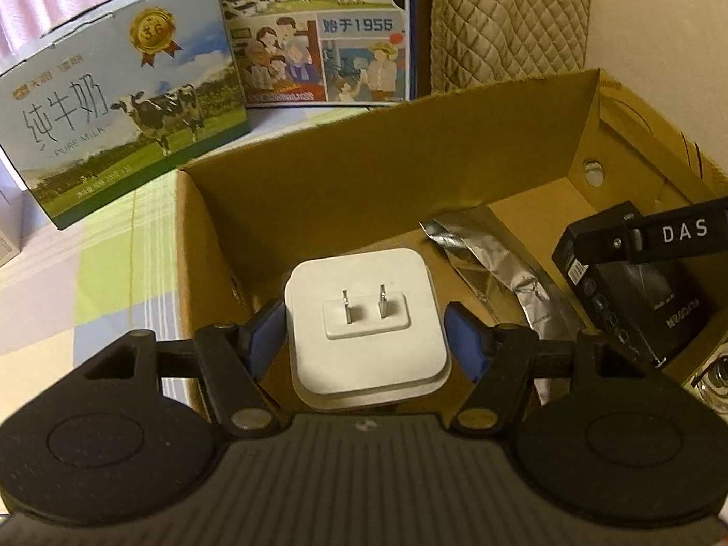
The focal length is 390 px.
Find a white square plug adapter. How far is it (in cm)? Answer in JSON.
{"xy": [366, 339], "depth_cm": 12.8}
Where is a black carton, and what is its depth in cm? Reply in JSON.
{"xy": [651, 309], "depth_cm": 20.9}
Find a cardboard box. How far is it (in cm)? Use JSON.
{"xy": [128, 89], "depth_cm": 31.2}
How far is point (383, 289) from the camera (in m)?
0.13
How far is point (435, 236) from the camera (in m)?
0.27
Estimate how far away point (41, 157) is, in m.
0.29
